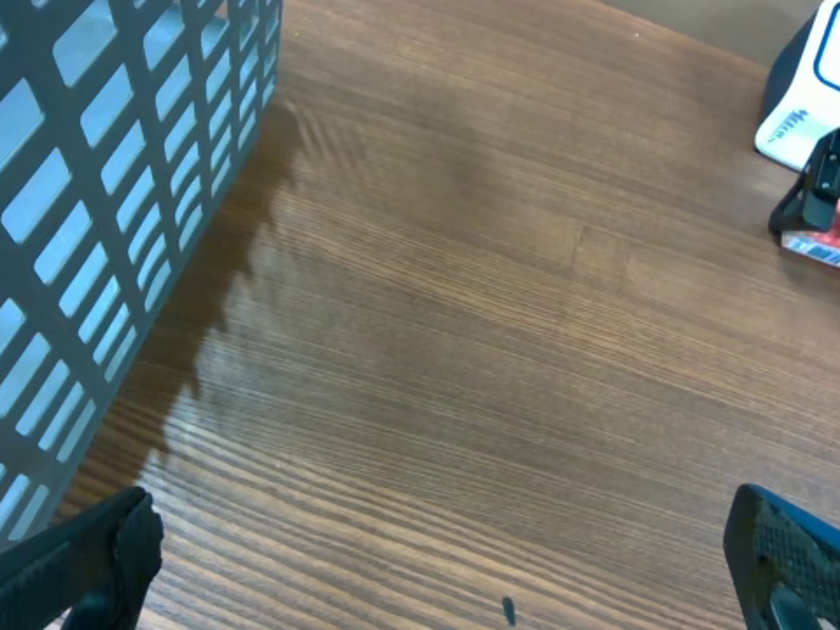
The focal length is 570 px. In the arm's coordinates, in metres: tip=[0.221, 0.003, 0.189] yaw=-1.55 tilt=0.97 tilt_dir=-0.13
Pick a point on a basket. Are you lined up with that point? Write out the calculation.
Basket: pixel (41, 228)
Spot straight below the gripper: (352, 584)
Gap right in the picture ≈ -0.102 m
Gap up in the picture ≈ 0.078 m
Picture right, in the arm's axes = (cos(yaw), sin(yaw)) = (cos(-1.55), sin(-1.55)) = (0.021, -1.000)
Picture up, in the arm's axes = (-sin(yaw), cos(yaw)) = (1.000, 0.021)
Move = gap right * picture right + gap up * picture up = -0.102 * (0.021, -1.000) + 0.078 * (1.000, 0.021) = (0.076, 0.104) m
Target = tip + move = (0.221, 0.003) + (0.076, 0.104) = (0.297, 0.107) m
Length of the move = sqrt(0.076^2 + 0.104^2) = 0.129 m
Lined up (within 0.02 m)? 0.129 >= 0.02, so no
